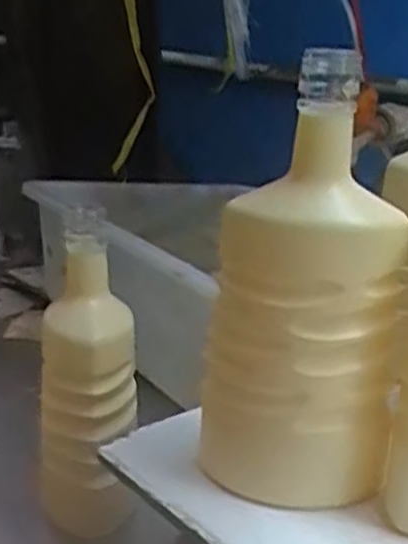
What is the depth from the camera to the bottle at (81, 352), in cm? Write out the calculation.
Edges: (91, 209), (85, 537)
Actual size across the view ≈ 24.8 cm
Apparent size = √((91 - 85)² + (537 - 209)²) = 328 px
Focal length ≈ 770 px
Distance from the camera = focal length · actual size / apparent size = 770 · 24.8 / 328 = 58.2 cm
